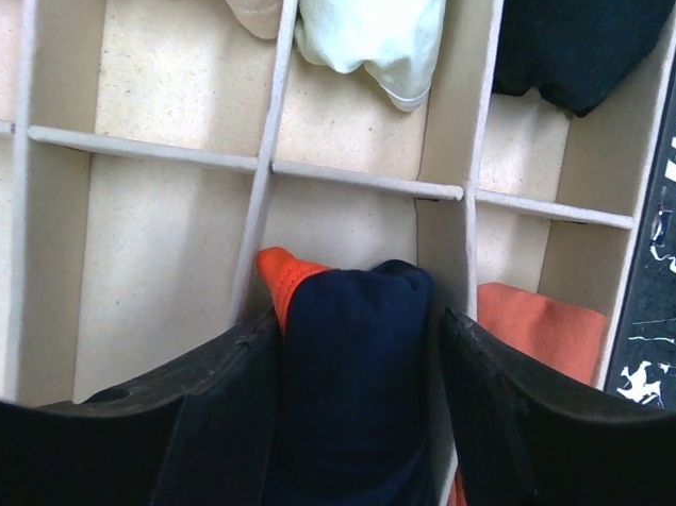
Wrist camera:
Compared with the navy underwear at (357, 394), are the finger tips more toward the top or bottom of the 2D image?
top
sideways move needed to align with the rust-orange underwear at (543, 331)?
5.7 centimeters right
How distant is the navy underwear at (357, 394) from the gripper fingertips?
roughly 3.1 centimeters
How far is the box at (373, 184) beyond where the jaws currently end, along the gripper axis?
roughly 1.9 centimeters
